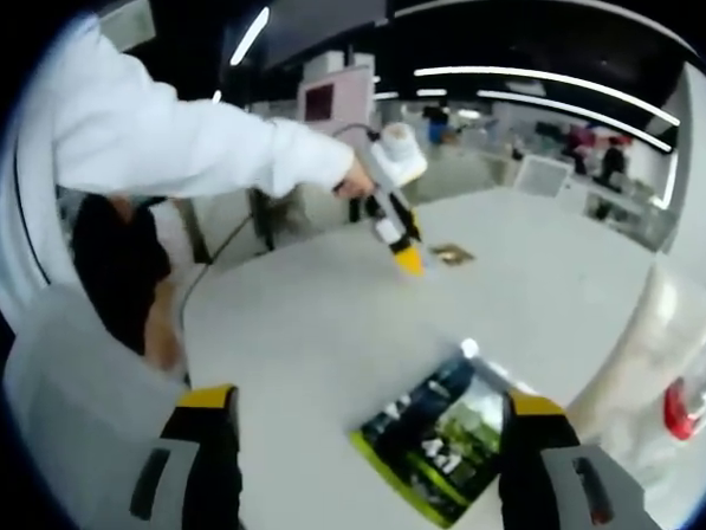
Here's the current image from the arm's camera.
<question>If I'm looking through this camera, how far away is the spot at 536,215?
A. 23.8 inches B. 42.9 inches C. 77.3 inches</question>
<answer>A.</answer>
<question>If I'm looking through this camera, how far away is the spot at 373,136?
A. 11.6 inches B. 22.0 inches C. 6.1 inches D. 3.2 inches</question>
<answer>A.</answer>
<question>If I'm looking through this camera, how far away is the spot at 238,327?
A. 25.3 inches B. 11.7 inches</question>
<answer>B.</answer>
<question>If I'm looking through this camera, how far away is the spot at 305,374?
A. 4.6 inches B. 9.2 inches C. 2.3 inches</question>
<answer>B.</answer>
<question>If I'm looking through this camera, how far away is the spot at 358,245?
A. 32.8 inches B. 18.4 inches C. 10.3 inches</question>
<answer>B.</answer>
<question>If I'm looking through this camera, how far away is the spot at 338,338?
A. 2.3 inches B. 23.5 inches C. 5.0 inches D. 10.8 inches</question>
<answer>D.</answer>
